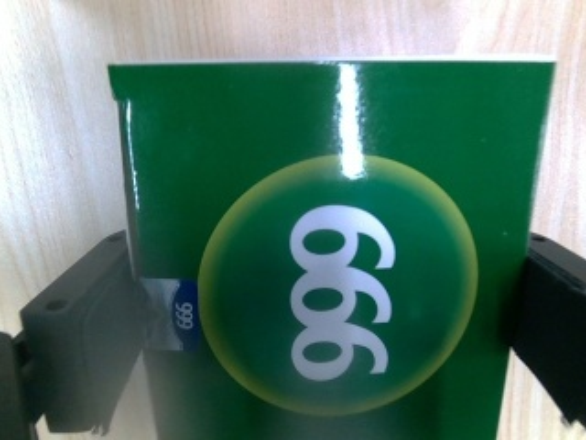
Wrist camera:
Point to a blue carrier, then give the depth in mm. I can't spot any blue carrier.
Find a green box. Give the pixel, then the depth in mm. x=337, y=248, 75 mm
